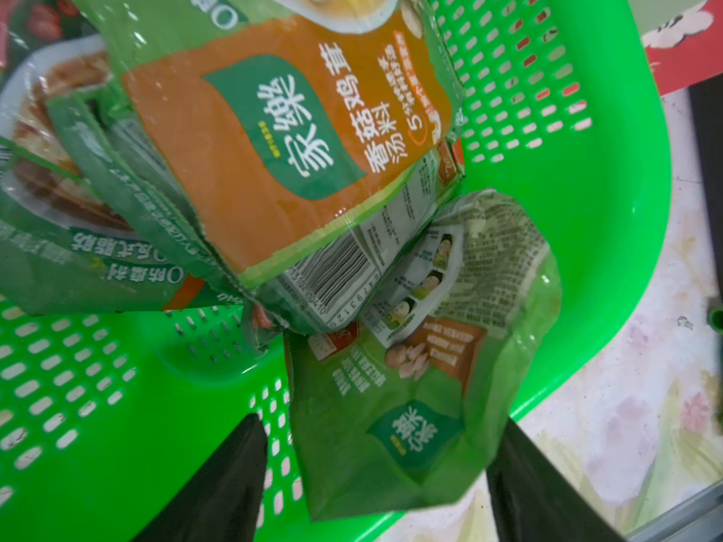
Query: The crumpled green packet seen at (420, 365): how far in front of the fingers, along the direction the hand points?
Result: 17 mm.
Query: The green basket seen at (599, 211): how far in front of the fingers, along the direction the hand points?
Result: 62 mm.
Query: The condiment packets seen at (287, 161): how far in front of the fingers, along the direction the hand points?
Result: 40 mm.
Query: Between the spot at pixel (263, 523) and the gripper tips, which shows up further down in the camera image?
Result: The spot at pixel (263, 523).
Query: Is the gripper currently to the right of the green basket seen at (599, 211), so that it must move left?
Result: No.
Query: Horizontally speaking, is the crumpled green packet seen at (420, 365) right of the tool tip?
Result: Yes.
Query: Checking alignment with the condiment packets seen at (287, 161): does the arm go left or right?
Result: Left.
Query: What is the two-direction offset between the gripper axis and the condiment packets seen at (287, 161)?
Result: Left 27 mm, up 63 mm.
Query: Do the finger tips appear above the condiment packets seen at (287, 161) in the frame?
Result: No.
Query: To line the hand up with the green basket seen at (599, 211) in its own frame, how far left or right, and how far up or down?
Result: Right 90 mm, up 39 mm.
